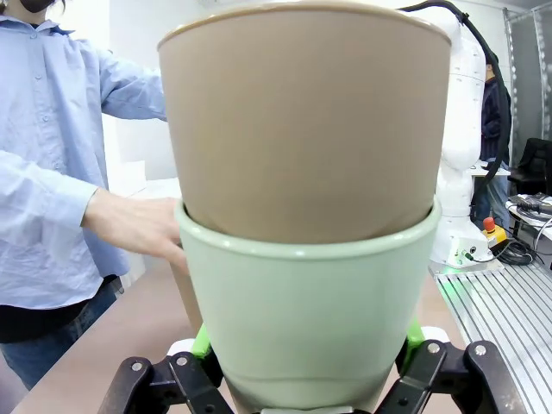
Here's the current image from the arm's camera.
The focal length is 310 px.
Q1. Distance from the mint cup near 310,320 to the point at 491,252 (inches)?
A1. 39 inches

Q2. depth from camera for the point at 128,140
(in inches)
A2. 76 inches

Q3. How far is the point at 182,357 from where the picture was taken (inches)?
A3. 4 inches

Q4. Is the point at 491,252 farther from the camera than the point at 371,260? (Y/N)
A4. Y

Q5. What's the distance from my viewpoint to the point at 365,355 (inches)?
A5. 3 inches

Q6. From this vantage point, how far off is the point at 47,392 (inches)?
A6. 12 inches

Q7. Camera distance of the point at 496,268 (inches)?
A7. 30 inches

Q8. Estimate the real-world distance between the point at 182,357 and the point at 47,392. (in inches)
A8. 16 inches

